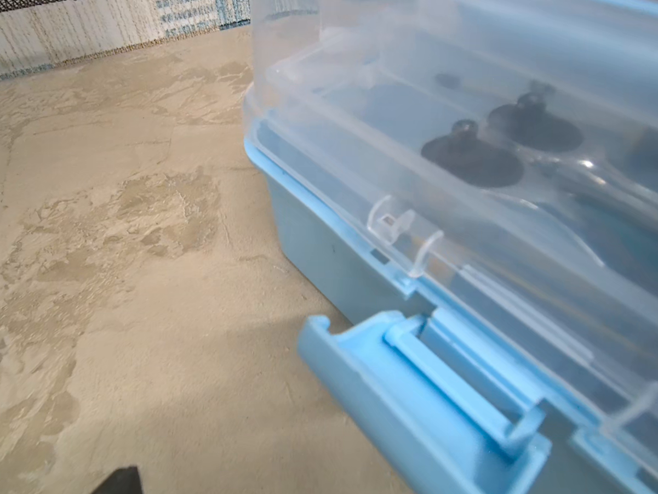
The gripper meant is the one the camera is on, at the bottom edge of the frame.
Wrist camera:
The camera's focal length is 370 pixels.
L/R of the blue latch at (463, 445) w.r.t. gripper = right
